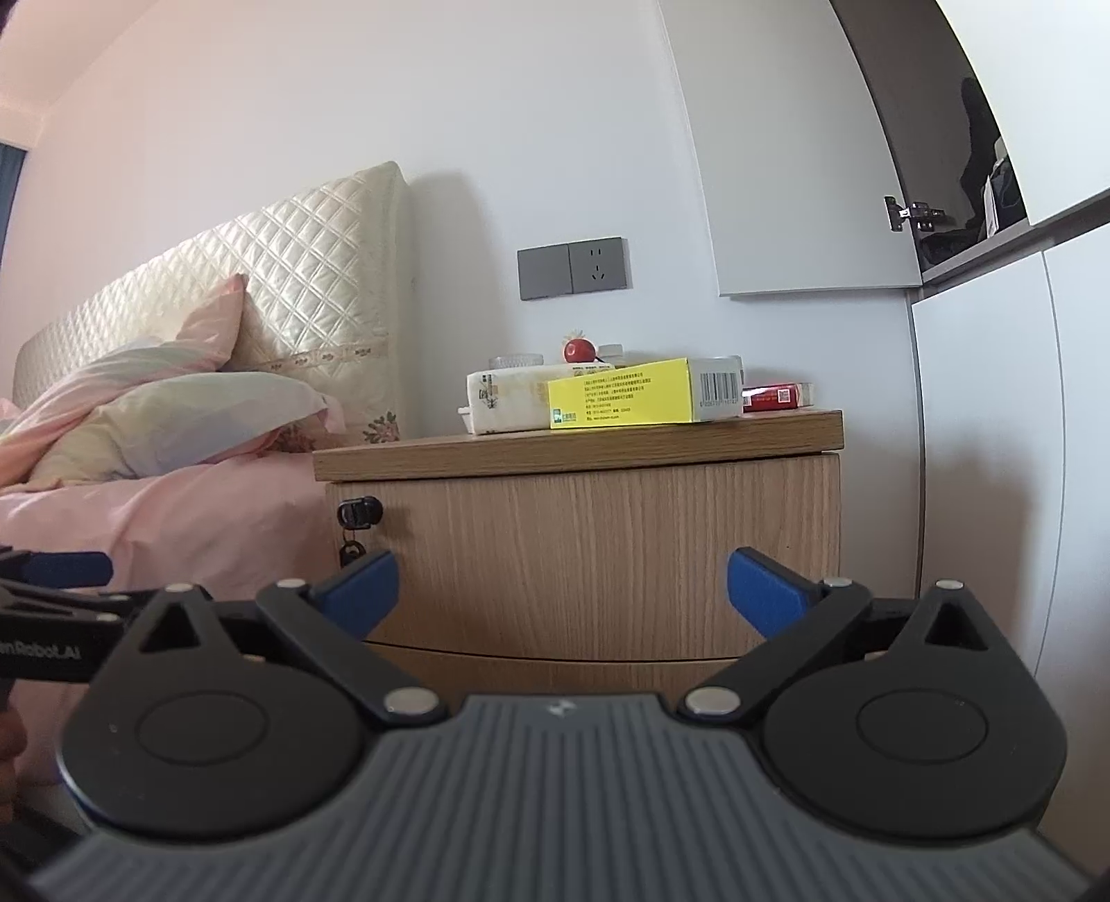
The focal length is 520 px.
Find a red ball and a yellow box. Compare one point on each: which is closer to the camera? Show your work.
Red ball: at (576, 352), depth ≈ 51.2 cm
Yellow box: at (687, 389), depth ≈ 30.3 cm
Comparison: 30.3 < 51.2
Closer: yellow box
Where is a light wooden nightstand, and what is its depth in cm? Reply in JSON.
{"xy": [560, 562], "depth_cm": 35.1}
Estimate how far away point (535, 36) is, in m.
0.778
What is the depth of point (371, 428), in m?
0.733
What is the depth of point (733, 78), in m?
0.694
